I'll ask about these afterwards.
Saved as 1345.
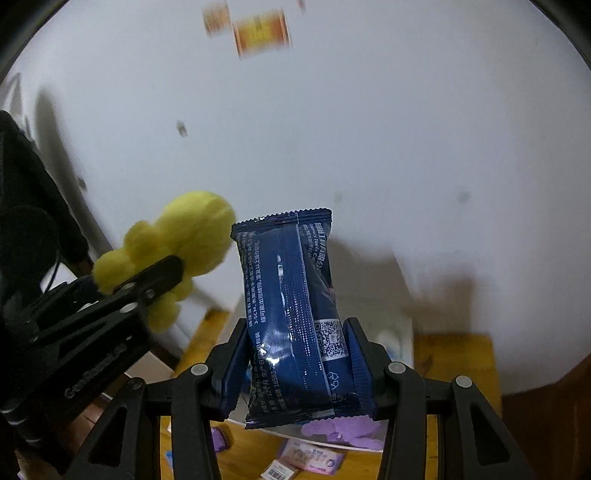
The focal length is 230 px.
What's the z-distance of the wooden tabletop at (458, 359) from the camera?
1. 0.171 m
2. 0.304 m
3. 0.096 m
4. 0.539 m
2
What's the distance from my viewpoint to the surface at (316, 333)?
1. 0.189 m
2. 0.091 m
2
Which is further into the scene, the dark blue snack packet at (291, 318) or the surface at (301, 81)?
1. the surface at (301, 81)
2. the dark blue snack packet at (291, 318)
1
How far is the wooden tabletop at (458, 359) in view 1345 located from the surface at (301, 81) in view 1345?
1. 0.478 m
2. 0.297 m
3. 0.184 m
1
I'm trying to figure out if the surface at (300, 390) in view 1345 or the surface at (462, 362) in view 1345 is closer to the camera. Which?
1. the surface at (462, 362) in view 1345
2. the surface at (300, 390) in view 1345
2
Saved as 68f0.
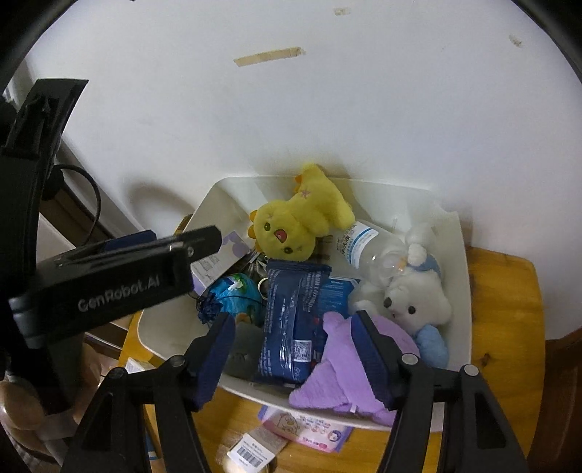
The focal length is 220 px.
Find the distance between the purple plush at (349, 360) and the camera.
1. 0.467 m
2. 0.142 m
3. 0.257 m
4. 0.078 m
2
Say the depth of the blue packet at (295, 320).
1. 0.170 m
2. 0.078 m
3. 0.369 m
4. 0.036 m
1
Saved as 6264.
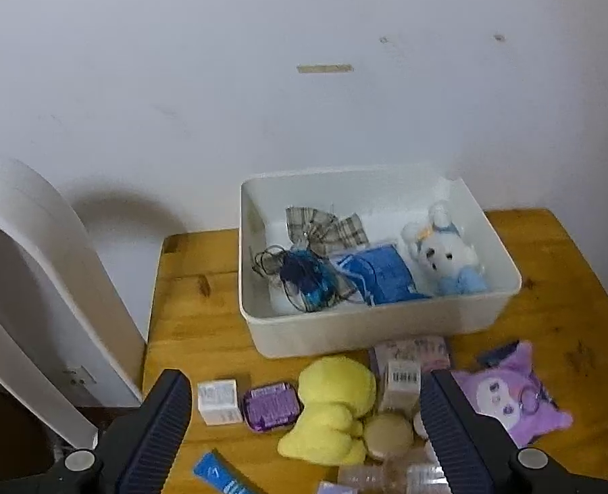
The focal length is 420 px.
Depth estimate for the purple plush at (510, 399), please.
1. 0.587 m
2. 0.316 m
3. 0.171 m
2
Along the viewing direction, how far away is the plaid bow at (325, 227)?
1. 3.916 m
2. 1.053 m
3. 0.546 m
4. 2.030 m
3
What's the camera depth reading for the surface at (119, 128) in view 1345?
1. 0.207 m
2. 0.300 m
2
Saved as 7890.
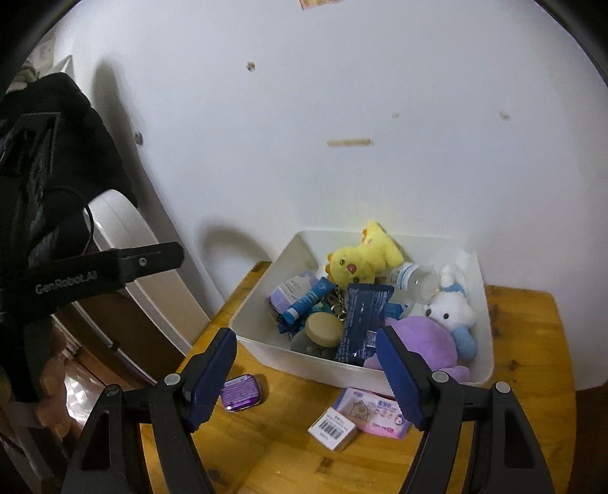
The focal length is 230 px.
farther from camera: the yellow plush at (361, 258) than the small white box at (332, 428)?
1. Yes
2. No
1
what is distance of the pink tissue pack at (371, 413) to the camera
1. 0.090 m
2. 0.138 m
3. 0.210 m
3
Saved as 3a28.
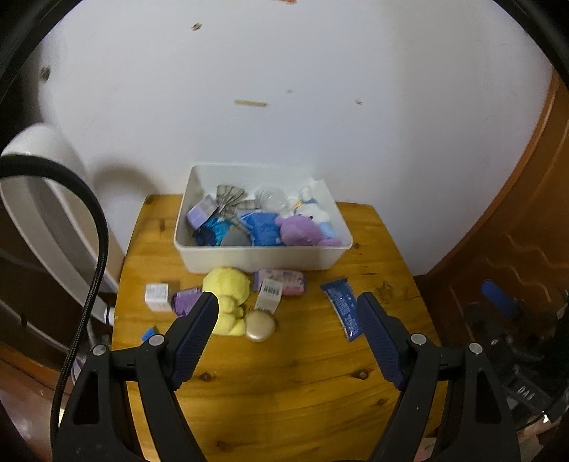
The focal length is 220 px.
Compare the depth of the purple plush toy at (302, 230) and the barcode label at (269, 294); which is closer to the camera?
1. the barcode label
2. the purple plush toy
1
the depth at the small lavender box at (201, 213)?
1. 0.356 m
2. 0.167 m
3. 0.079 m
1
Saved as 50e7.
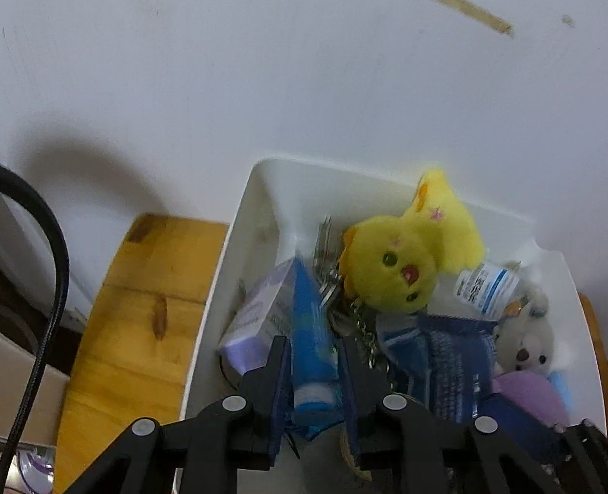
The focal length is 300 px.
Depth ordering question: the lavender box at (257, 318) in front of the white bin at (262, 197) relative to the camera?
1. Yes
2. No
1
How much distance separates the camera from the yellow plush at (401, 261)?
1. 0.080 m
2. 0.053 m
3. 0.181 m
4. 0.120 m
3
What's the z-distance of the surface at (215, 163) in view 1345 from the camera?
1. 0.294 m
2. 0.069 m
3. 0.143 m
1
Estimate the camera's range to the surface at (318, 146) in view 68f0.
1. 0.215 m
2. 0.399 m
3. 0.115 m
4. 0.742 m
1
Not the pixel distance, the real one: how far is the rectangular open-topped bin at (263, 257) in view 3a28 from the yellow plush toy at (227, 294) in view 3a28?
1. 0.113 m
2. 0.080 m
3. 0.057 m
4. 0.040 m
2
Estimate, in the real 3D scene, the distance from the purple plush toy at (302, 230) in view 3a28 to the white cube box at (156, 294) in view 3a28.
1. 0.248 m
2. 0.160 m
1
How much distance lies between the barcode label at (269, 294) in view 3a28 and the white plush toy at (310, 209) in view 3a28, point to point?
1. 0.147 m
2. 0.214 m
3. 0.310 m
2
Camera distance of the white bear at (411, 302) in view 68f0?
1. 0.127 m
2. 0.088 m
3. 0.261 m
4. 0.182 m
4
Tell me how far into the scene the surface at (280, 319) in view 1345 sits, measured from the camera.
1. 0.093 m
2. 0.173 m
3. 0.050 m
1
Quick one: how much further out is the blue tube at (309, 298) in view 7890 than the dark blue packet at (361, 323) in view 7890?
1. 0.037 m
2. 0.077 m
2
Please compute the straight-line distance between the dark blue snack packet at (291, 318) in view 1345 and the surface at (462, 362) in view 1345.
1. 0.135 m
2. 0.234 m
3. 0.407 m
3
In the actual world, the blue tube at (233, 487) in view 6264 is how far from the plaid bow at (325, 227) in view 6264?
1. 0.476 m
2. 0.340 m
2
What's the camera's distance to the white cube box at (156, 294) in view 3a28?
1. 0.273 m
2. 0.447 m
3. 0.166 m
1
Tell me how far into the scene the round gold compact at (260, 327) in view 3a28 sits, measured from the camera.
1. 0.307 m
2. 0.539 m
1
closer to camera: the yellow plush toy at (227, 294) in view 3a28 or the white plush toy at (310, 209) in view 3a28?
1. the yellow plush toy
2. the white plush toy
1
